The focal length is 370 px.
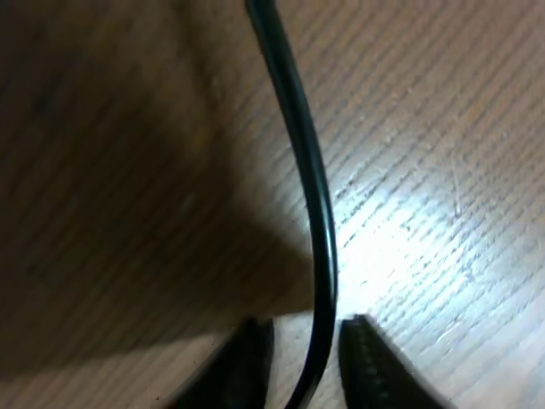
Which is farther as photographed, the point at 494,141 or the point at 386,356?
the point at 494,141

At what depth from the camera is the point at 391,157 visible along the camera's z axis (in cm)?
9.7

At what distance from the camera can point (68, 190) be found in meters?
0.09

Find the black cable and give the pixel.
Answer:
(320, 227)

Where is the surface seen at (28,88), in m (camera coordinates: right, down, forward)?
(-0.051, -0.024, 0.081)

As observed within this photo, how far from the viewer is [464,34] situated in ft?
0.29

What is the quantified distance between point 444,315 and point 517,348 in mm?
38

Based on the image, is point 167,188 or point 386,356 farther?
point 167,188

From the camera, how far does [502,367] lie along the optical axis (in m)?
0.13

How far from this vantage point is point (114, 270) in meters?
0.10

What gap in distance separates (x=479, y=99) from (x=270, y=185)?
6.2cm

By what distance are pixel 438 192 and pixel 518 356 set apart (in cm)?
7.7

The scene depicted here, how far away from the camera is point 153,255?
0.10 m

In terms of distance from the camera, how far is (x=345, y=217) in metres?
0.10

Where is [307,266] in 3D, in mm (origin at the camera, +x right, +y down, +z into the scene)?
(10, 17, 103)

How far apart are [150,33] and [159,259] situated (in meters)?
0.05

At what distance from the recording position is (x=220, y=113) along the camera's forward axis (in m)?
0.09
